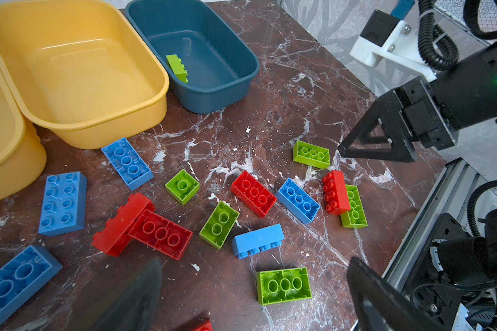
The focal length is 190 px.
(1) If the red lego at (247, 188) tows the blue brick at (128, 163) behind it, which way is the pair heading in the image, left or right?
Solution: right
(2) If the gripper moved sideways into the blue brick at (128, 163), which side of the gripper, left or right, would trail behind the contact, as the camera sees it?
Solution: right
(3) Which side of the blue lego at (64, 199) would I tap, right or left as seen in the image, to move it farther from the red lego at (247, 188)?
Solution: right
(4) Measuring the gap starting at the blue lego at (64, 199) and ending at the gripper, which direction would the ruler point, from the camera's view, right or left?
Solution: right
